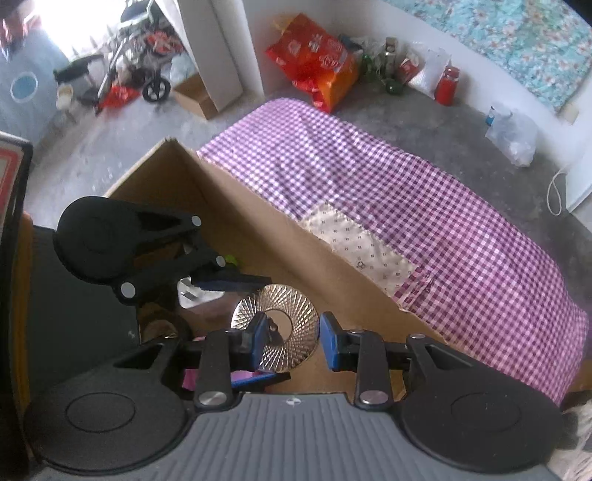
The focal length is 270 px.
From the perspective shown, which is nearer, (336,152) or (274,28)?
(336,152)

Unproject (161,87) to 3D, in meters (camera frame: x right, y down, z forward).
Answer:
(-0.717, -0.876, 1.156)

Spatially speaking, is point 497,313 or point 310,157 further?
point 310,157

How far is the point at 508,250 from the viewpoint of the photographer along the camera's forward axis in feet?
0.740

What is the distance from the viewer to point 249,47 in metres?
0.855

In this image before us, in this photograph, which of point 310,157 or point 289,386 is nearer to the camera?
point 289,386

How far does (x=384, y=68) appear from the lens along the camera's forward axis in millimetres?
996

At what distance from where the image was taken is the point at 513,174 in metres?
0.774

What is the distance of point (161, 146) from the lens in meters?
0.220

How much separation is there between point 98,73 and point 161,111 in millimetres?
825

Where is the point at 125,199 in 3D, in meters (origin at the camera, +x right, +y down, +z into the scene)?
(-0.162, -0.048, 0.224)

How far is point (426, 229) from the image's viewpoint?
10.08 inches

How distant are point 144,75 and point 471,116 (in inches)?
71.92

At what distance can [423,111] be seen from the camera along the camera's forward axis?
37.50 inches

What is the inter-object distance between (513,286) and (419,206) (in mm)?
137

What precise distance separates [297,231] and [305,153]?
0.188 m

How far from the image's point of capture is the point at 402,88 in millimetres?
1012

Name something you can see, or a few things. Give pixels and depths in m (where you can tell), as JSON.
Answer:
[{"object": "box", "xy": [296, 252]}, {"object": "wheelchair", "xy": [144, 63], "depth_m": 1.187}, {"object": "red bag", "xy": [315, 63], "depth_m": 0.845}, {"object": "tin", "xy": [296, 307], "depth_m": 0.145}, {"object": "purple checked cloth", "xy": [444, 222], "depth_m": 0.254}]
